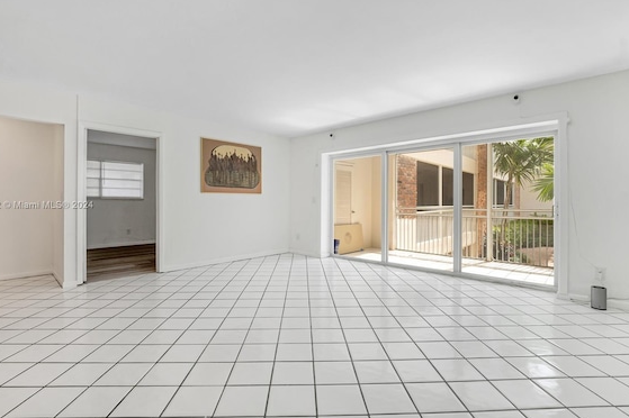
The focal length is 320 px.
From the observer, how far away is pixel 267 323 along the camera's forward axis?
296 cm

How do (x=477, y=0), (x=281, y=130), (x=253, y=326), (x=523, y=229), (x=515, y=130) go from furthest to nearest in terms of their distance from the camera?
(x=281, y=130) > (x=523, y=229) > (x=515, y=130) > (x=253, y=326) > (x=477, y=0)

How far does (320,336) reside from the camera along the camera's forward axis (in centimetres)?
266

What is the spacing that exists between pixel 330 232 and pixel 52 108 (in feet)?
16.1

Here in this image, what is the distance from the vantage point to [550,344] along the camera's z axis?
257 centimetres

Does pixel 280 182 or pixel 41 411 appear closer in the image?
pixel 41 411

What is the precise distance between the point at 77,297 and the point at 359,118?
4.75m

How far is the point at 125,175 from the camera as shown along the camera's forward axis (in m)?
8.21

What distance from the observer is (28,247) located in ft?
15.7

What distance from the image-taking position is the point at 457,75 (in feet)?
11.8

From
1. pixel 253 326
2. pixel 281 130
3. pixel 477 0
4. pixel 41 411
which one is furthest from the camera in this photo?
pixel 281 130

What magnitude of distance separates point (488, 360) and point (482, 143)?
3386 mm

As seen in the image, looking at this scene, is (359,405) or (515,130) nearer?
(359,405)

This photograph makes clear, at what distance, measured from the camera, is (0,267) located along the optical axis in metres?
4.51

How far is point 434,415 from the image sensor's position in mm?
1710

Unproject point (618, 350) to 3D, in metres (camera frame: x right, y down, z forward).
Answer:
(2.34, 1.09, 2.49)

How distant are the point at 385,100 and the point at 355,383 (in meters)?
3.66

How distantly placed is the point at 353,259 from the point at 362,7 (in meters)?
4.77

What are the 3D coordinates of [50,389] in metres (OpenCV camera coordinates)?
(-1.58, 1.08, 1.88)

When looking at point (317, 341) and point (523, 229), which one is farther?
point (523, 229)

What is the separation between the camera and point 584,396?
1891 millimetres

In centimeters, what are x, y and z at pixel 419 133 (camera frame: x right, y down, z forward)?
(165, -120, 501)

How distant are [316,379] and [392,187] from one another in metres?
5.14
